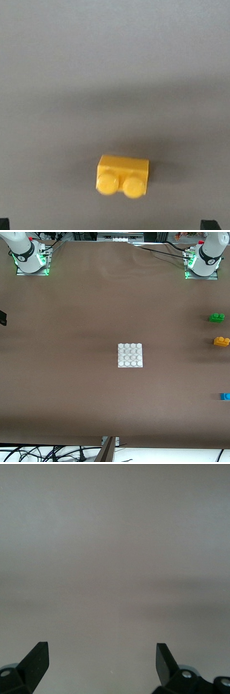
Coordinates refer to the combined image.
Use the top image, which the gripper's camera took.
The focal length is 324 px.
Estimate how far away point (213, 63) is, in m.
0.395
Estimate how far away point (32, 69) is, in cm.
41.2
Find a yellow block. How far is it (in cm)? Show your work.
Location: (122, 175)
Opposite edges: (97, 173), (147, 179)
Size in the image = sqrt((147 - 97)^2 + (179 - 173)^2) = 50 px
Actual size ≈ 6.2 cm
Depth = focal length * actual size / size in the image = 324 * 6.2 / 50 = 40.2 cm
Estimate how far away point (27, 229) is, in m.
0.463
